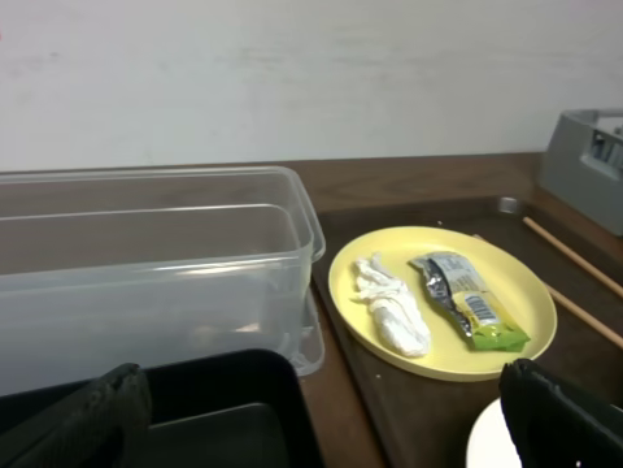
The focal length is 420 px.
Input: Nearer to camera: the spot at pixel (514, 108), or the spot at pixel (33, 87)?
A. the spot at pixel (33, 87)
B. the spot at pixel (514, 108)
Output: A
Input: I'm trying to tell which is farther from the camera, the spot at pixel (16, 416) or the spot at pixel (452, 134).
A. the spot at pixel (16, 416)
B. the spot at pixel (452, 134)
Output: B
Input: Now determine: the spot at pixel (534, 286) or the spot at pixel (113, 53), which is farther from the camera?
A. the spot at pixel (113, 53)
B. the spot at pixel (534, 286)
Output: A
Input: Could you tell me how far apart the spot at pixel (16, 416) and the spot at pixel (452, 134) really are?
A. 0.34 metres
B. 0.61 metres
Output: B
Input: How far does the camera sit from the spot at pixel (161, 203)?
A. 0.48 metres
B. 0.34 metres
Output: B
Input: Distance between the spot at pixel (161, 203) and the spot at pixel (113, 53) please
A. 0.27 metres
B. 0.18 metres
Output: A
